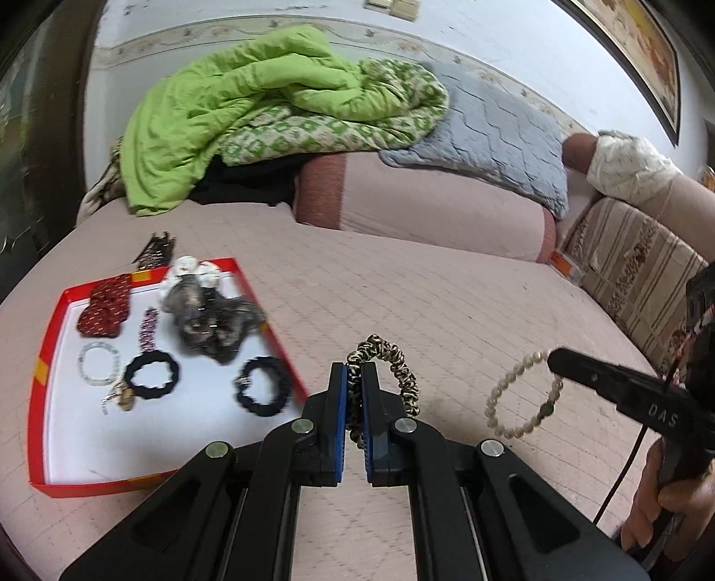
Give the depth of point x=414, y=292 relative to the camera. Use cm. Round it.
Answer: 44 centimeters
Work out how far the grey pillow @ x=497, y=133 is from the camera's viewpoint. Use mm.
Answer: 622 millimeters
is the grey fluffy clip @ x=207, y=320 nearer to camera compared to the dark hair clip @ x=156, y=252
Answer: Yes
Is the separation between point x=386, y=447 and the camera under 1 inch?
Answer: No
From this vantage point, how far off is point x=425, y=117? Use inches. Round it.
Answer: 22 inches
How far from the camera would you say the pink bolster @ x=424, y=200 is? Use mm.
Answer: 626 millimeters
